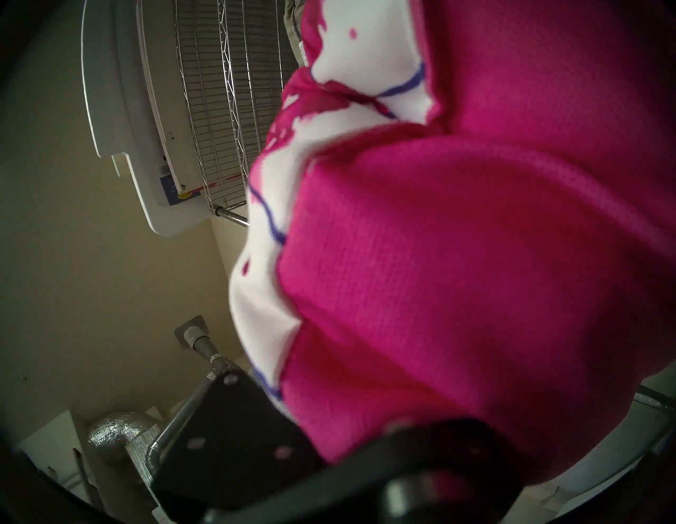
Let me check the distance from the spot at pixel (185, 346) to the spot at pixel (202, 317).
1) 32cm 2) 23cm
1

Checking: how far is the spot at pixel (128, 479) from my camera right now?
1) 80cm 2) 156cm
2

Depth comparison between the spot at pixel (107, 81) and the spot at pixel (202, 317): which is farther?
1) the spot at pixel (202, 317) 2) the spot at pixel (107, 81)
1

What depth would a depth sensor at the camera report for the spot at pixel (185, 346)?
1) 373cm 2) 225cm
2

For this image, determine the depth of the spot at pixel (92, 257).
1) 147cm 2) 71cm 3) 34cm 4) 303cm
1

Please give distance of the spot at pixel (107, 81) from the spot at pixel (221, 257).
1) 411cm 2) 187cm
2

